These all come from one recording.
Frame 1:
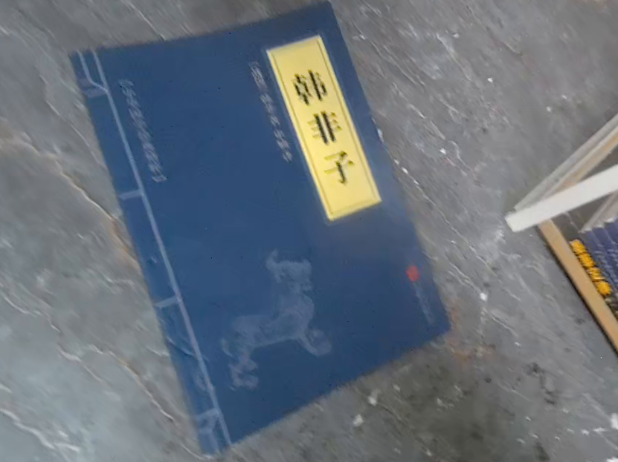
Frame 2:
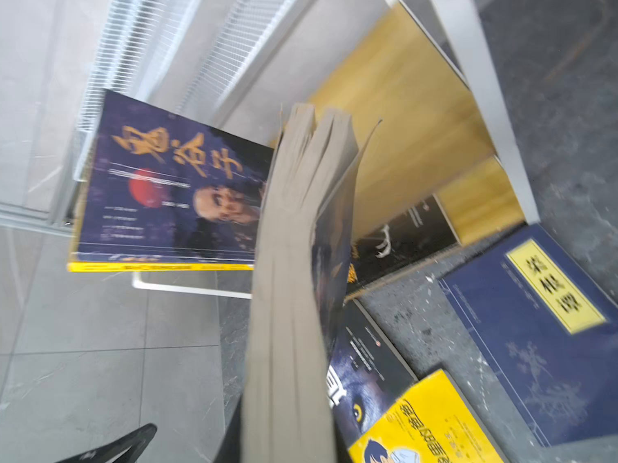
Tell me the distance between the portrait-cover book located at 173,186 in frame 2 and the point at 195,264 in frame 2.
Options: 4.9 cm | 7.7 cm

7.7 cm

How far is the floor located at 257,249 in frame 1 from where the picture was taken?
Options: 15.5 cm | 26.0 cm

26.0 cm

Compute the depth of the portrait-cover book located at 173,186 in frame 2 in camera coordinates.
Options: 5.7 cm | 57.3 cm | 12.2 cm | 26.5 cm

26.5 cm

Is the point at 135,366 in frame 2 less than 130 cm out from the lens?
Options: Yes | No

Yes

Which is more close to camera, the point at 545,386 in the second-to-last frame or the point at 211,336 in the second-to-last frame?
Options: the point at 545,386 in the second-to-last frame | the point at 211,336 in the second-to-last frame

the point at 211,336 in the second-to-last frame

